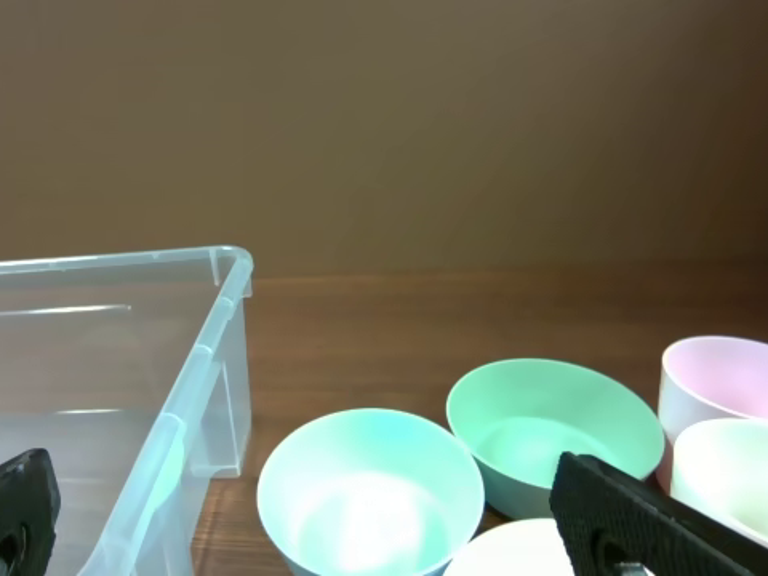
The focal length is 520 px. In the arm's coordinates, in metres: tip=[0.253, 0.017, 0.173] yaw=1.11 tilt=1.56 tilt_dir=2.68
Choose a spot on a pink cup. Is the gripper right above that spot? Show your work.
Pink cup: at (730, 376)
Going straight down, the gripper lands: below the picture
Gap right in the picture ≈ 0.233 m
Gap up in the picture ≈ 0.183 m
Picture right, in the arm's axes = (cos(yaw), sin(yaw)) = (cos(1.11), sin(1.11)) = (0.445, 0.896)
Picture up, in the arm's axes = (-sin(yaw), cos(yaw)) = (-0.896, 0.445)
Move = gap right × picture right + gap up × picture up = 0.233 × (0.445, 0.896) + 0.183 × (-0.896, 0.445) = (-0.060, 0.290) m
New position = tip + move = (0.253, 0.017) + (-0.060, 0.290) = (0.193, 0.307) m
Distance to move = √((-0.060)² + 0.290²) = 0.296 m
Lined up (within 0.02 m)? 0.296 ≥ 0.02, so no
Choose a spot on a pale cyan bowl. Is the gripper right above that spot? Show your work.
Pale cyan bowl: at (372, 485)
Going straight down, the gripper lands: below the picture
Gap right in the picture ≈ 0.017 m
Gap up in the picture ≈ 0.170 m
Picture right, in the arm's axes = (cos(yaw), sin(yaw)) = (cos(1.11), sin(1.11)) = (0.445, 0.896)
Picture up, in the arm's axes = (-sin(yaw), cos(yaw)) = (-0.896, 0.445)
Move = gap right × picture right + gap up × picture up = 0.017 × (0.445, 0.896) + 0.170 × (-0.896, 0.445) = (-0.145, 0.091) m
New position = tip + move = (0.253, 0.017) + (-0.145, 0.091) = (0.108, 0.108) m
Distance to move = √((-0.145)² + 0.091²) = 0.171 m
Lined up (within 0.02 m)? 0.171 ≥ 0.02, so no
